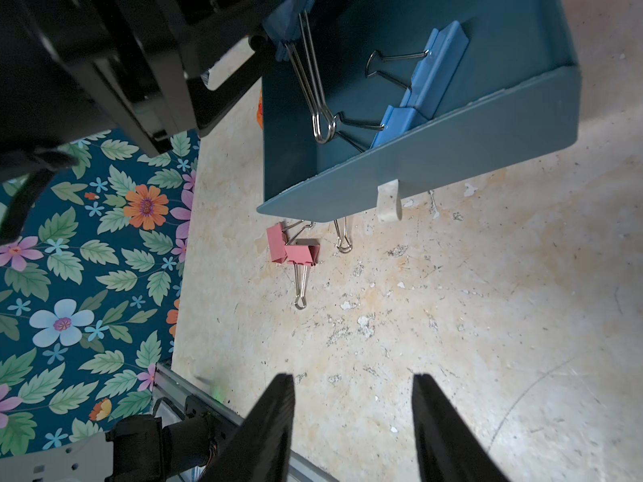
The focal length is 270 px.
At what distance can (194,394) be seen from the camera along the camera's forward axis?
0.55 m

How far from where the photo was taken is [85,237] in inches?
26.26

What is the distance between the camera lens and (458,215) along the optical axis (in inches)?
8.85

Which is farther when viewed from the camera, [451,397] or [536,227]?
[451,397]

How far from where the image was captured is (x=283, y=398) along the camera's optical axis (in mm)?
87

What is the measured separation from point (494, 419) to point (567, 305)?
94mm

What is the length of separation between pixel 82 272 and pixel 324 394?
2.106ft

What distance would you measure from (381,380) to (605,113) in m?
0.26

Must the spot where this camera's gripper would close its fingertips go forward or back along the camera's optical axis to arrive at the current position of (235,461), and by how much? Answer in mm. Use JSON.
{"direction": "back", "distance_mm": 33}

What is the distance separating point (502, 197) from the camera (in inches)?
7.93

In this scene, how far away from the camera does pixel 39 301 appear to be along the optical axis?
61.4 centimetres

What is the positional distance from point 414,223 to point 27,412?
0.80 meters

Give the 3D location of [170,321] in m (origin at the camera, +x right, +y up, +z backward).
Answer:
(-0.392, -0.199, -0.761)

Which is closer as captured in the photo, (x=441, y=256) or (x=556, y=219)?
(x=556, y=219)

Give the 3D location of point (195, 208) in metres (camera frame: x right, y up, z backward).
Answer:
(-0.299, 0.075, -0.684)

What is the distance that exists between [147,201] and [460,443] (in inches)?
33.36

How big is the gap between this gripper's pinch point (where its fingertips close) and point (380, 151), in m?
0.10

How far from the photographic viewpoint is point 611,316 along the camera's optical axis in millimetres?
151

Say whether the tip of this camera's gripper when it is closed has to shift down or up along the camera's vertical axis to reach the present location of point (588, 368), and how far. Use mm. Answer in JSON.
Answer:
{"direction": "down", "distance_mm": 27}

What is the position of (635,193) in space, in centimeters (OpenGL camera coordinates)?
(19.5, 2.7, -14.8)

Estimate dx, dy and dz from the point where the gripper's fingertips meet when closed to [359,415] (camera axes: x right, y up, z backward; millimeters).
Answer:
(30, -117, -179)

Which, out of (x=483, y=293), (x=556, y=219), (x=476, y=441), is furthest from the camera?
(x=483, y=293)

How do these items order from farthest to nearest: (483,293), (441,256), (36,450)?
(36,450)
(441,256)
(483,293)

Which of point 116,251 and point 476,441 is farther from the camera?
point 116,251

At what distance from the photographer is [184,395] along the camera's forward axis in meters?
0.58

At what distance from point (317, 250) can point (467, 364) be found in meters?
0.20

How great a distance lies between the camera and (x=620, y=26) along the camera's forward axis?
16.0cm
